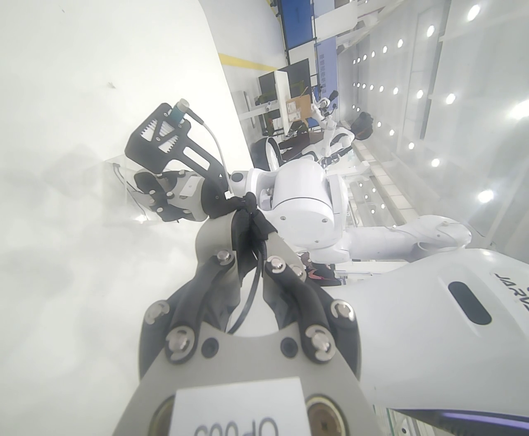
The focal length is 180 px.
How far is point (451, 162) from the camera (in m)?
3.972
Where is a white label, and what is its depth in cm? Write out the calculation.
Position in the image: (269, 408)
Endpoints: (174, 406), (305, 406)
Size in the image = 305 - 174 = 131 px
Real size ≈ 3.4 cm
Depth = focal length × real size / size in the image = 180 × 3.4 / 131 = 4.7 cm
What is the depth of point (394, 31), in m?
4.849
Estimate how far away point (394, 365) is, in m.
0.296
